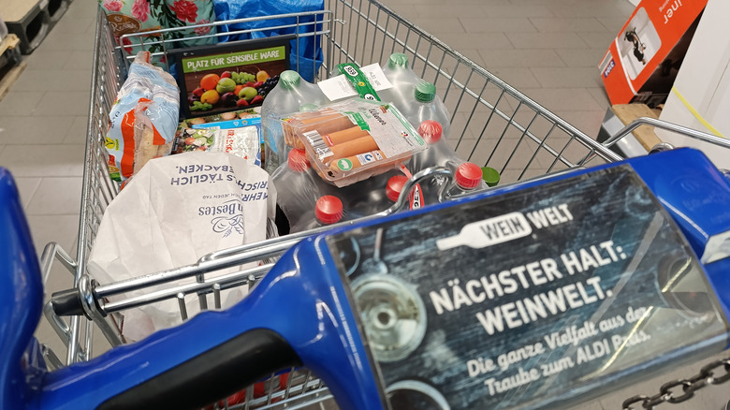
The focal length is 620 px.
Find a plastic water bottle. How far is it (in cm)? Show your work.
Pixel: (282, 107)
Opposite edges: (266, 169), (299, 76)
Size in the image = sqrt((299 - 266)^2 + (169 - 76)^2) = 99 px
Real size ≈ 15.9 cm
Depth = focal length * real size / size in the image = 620 * 15.9 / 99 = 99.6 cm
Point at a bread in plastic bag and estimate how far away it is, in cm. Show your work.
Pixel: (141, 119)
Opposite edges: (124, 180), (149, 53)
Size in the image = sqrt((149 - 124)^2 + (180 - 53)^2) = 129 px
Real size ≈ 18.6 cm
Depth = focal length * real size / size in the image = 620 * 18.6 / 129 = 89.4 cm
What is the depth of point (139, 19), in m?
0.993
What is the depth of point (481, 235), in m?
0.497
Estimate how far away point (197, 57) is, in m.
1.001
